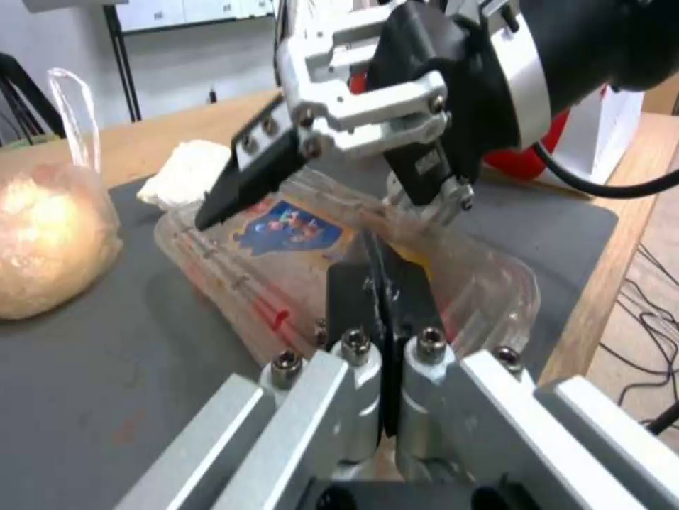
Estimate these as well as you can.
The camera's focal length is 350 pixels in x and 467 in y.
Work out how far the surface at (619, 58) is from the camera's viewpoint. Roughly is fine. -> approximately 5 in
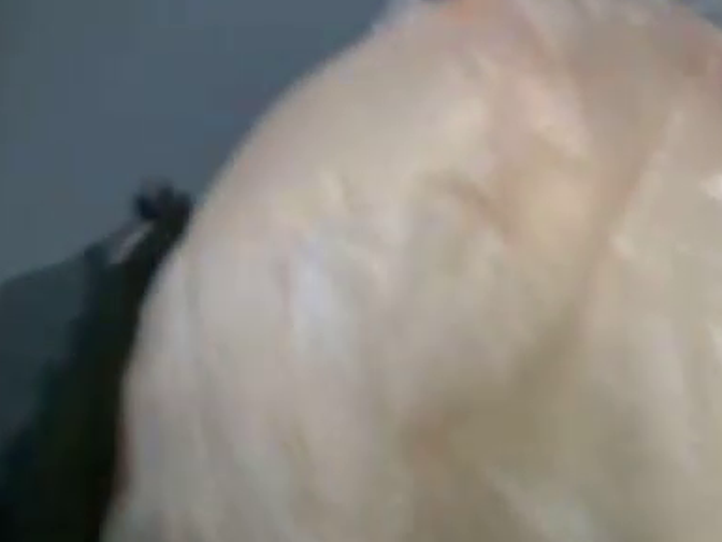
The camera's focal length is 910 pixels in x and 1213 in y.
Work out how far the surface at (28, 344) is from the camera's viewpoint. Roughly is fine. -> approximately 4 in
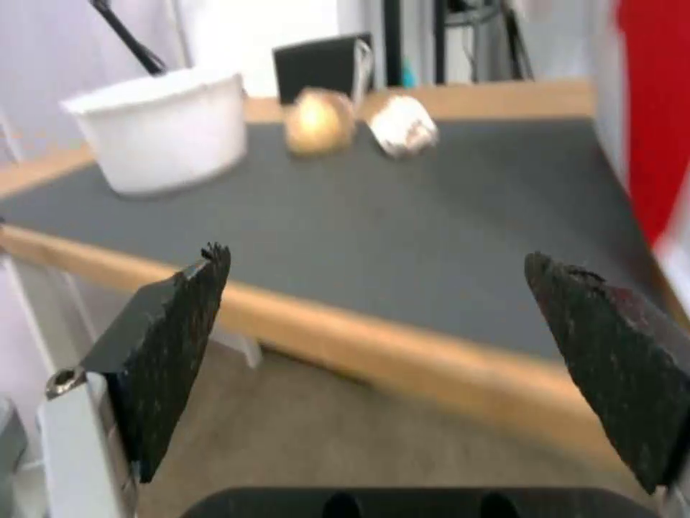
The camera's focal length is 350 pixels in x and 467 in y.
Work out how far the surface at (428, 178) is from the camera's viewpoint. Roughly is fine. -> approximately 15 in
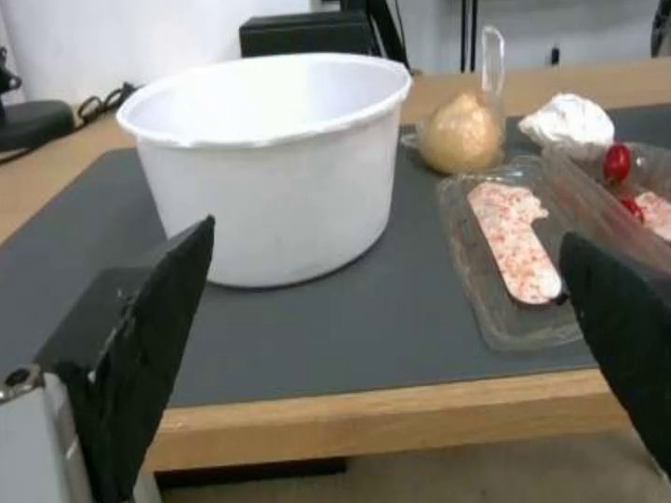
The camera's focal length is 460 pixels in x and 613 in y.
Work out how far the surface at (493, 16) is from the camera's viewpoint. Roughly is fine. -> approximately 112 in
